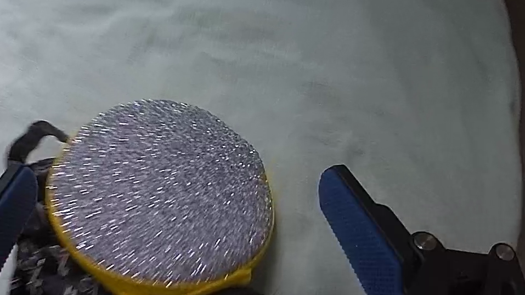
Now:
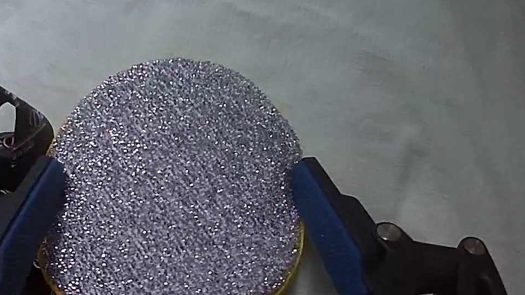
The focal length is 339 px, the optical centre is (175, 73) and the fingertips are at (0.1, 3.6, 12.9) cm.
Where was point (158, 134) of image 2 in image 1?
[159, 148]
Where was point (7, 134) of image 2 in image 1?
[54, 159]
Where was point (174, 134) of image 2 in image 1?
[171, 148]
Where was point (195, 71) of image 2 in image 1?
[179, 108]
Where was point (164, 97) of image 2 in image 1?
[161, 123]
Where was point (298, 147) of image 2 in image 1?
[257, 155]
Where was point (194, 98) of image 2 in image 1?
[182, 126]
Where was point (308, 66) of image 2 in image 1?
[265, 95]
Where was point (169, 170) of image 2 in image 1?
[173, 171]
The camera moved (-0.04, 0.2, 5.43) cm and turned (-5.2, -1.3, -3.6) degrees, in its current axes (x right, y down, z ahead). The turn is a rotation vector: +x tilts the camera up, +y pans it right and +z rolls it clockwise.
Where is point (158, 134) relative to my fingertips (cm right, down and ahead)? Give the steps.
In image 1: (159, 148)
Lens distortion: too large to triangulate
Estimated depth: about 11.0 cm
Right of the camera = (x - centre x) * depth / focal length = (158 - 175) * 11.0 / 339 = -0.6 cm
Down from the camera = (y - centre y) * depth / focal length = (134 - 73) * 11.0 / 339 = 2.0 cm
Offset = (right, down, depth) - fingertips = (-0.6, 2.0, 11.0) - (0.1, 3.6, 12.9) = (-0.7, -1.6, -1.9) cm
If I closed now, would that point be between the fingertips? no
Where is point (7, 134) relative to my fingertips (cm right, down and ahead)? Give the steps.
In image 1: (54, 159)
Lens distortion: large, but it has little effect on this depth
Corrected for the turn = (54, 159) rotated by (5.2, 1.3, 3.6) degrees = (61, 119)
Disparity in x = 61 - 7 = 54 px
Pixels from centre = 61 - 175 = -114 px
Depth = (focal length * move right - pixels from centre * move ahead) / disparity = (339 * (-0.04) - (-114) * 5.43) / 54 = (-13.56 - (-619.02)) / 54 = 605.46 / 54 = 11.2 cm
Right of the camera: about -6.2 cm
Down from the camera: about 2.2 cm
Offset = (right, down, depth) - fingertips = (-6.2, 2.2, 11.2) - (0.1, 3.6, 12.9) = (-6.3, -1.4, -1.7) cm
If I closed now, would that point be between the fingertips? no
